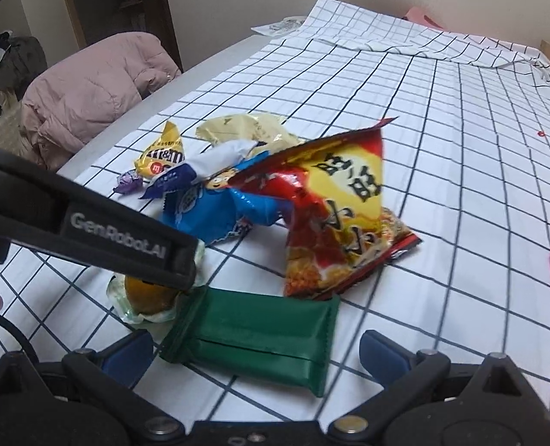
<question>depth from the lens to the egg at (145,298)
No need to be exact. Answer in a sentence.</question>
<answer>The z-distance from the camera to the egg at (145,298) is 0.17 metres.</answer>
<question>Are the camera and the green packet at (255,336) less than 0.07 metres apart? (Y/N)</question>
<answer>N.</answer>
